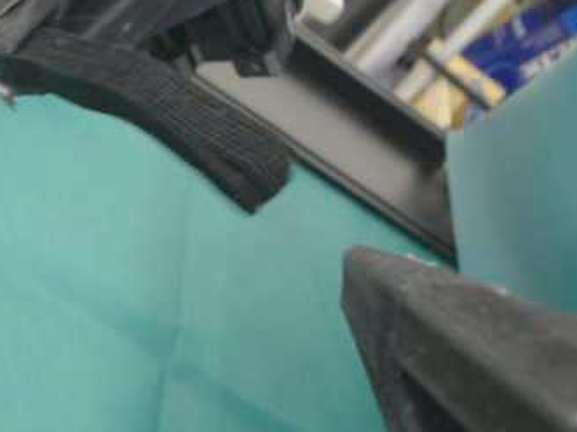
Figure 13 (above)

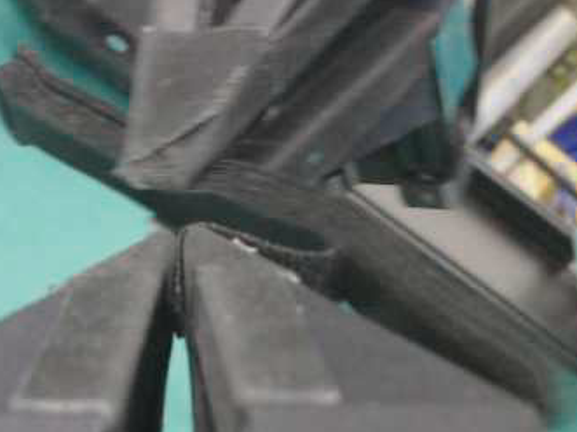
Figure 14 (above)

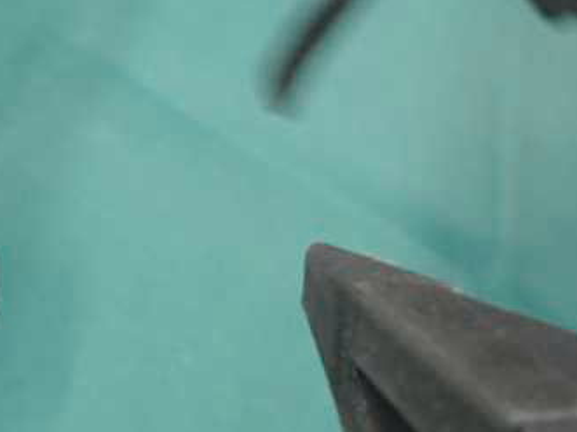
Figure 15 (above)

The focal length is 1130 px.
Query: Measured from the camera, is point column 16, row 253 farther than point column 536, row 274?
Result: no
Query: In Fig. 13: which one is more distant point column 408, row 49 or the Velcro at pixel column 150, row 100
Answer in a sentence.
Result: Comparing how far point column 408, row 49 and the Velcro at pixel column 150, row 100 are from the camera, the farther is point column 408, row 49.
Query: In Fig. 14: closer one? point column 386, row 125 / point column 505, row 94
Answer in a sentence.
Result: From the camera's viewpoint, the closer of point column 386, row 125 and point column 505, row 94 is point column 386, row 125.
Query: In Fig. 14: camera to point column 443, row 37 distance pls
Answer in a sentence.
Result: Along the camera's viewing axis, point column 443, row 37 is 239 mm out.
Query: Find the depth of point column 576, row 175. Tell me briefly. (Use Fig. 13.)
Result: Point column 576, row 175 is at a depth of 772 mm.
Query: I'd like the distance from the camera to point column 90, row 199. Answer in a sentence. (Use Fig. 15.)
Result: From the lens, point column 90, row 199 is about 389 mm away.
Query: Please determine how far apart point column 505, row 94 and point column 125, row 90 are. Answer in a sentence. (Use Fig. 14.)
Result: Measured point to point, point column 505, row 94 and point column 125, row 90 are 2468 mm apart.
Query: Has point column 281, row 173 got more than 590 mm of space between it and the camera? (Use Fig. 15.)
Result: no
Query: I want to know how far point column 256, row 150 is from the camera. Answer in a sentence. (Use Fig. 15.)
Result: The distance from the camera to point column 256, row 150 is 454 mm.
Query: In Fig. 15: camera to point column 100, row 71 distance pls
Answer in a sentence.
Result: As far as I can tell, point column 100, row 71 is 430 mm from the camera.
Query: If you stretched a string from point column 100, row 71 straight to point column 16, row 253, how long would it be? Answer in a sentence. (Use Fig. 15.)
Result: Measured point to point, point column 100, row 71 and point column 16, row 253 are 99 mm apart.
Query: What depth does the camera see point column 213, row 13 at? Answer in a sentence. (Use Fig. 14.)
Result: In camera coordinates, point column 213, row 13 has a depth of 212 mm.
